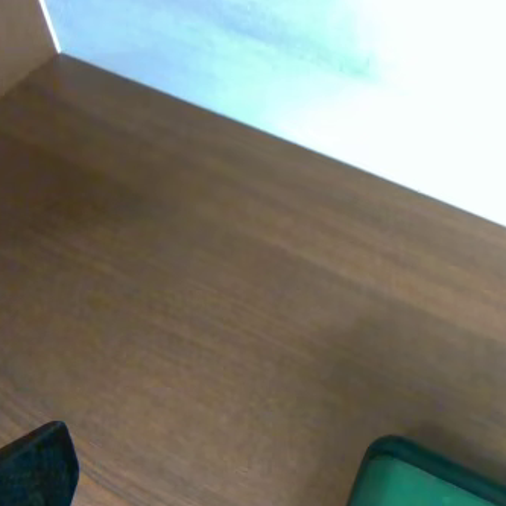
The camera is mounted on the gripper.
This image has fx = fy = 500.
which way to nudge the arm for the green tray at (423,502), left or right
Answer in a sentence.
With the gripper as reference, the green tray sits to the right.

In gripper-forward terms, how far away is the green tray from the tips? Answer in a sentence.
Moving straight along its axis, the tool tip reaches the level of the green tray after 7.9 inches.

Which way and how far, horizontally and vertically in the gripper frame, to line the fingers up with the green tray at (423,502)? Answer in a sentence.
To center the green tray at (423,502) on the tool axis, the gripper moves 3.2 inches right and 10.4 inches down.

